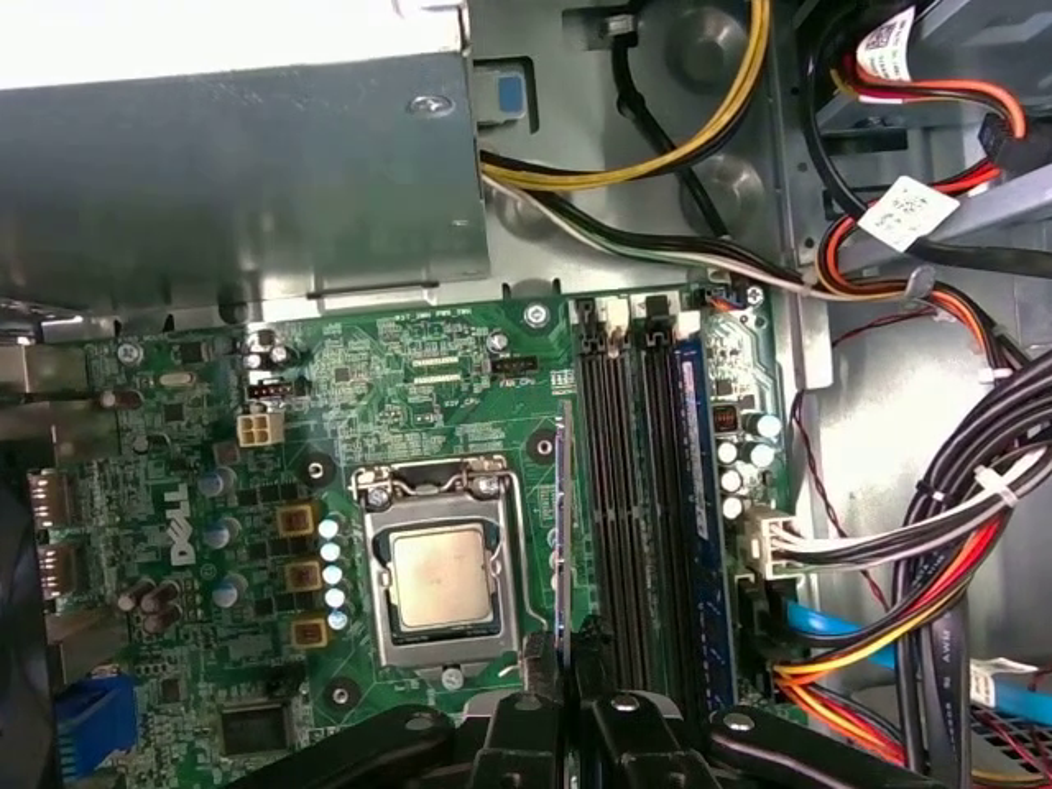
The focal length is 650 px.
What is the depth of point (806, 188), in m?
0.224
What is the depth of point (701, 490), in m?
0.197
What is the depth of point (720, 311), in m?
0.213
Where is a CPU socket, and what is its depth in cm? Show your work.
Position in the image: (436, 516)
Endpoints: (432, 462), (452, 665)
Size in the image = √((452 - 432)² + (665 - 462)²) = 204 px
True size ≈ 6.7 cm
Distance = focal length × true size / size in the image = 650 × 6.7 / 204 = 21.3 cm
